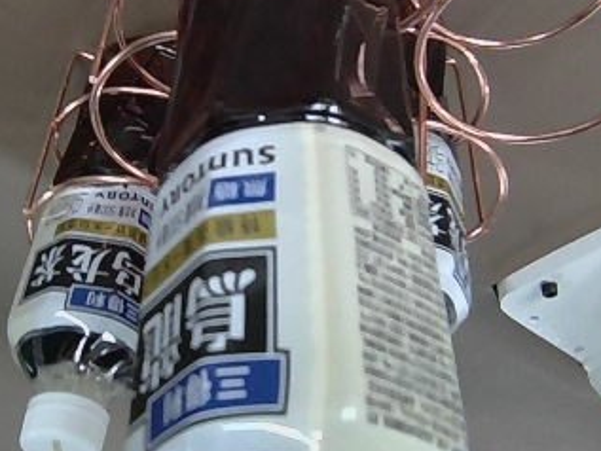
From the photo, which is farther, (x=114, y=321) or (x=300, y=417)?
(x=114, y=321)

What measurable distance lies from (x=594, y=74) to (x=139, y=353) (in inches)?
14.12

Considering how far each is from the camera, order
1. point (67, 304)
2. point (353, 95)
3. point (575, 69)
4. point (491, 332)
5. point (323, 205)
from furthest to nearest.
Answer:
point (491, 332) > point (575, 69) > point (67, 304) > point (353, 95) > point (323, 205)

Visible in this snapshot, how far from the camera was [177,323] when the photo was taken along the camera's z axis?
16.8cm

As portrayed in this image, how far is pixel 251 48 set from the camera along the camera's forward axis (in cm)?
20.9

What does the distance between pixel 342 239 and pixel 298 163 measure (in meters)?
0.020

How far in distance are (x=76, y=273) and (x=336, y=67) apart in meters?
0.157

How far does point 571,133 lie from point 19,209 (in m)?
0.323

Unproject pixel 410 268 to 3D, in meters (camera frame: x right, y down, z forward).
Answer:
(0.021, 0.008, 0.176)

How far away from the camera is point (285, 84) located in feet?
0.647

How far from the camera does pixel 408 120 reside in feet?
0.686

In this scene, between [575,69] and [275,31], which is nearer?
[275,31]

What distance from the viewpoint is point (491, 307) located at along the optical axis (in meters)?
0.625

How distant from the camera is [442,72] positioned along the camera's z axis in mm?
427

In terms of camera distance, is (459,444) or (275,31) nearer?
(459,444)

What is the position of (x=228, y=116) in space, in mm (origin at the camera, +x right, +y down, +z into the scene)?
(-16, -25, 196)

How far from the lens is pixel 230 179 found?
182 millimetres

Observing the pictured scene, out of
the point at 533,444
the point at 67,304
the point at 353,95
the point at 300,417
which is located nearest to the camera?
the point at 300,417

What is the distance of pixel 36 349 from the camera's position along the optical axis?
1.038ft

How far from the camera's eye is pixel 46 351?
12.37 inches

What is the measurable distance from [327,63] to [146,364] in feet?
0.265

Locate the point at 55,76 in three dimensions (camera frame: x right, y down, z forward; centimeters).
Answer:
(-12.8, -7.8, 44.9)

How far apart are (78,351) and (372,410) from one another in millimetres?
186
